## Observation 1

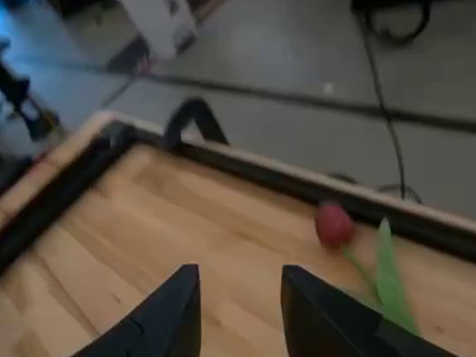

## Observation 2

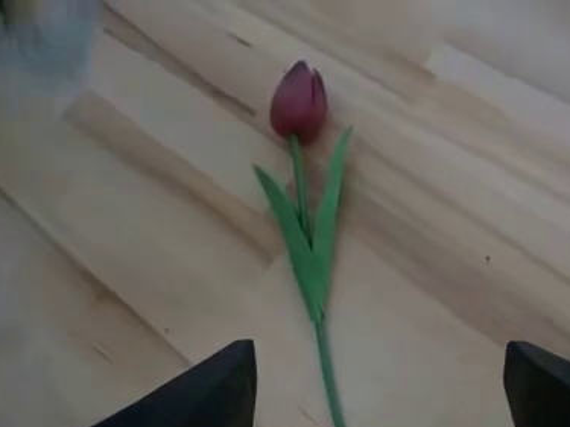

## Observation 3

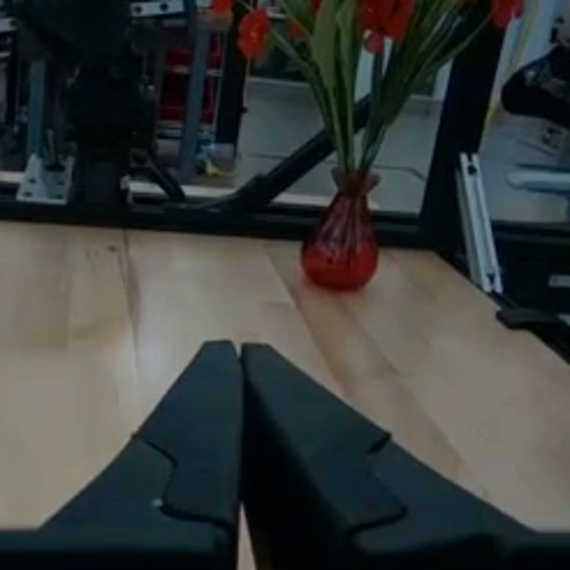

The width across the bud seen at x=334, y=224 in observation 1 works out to 3.4 cm.
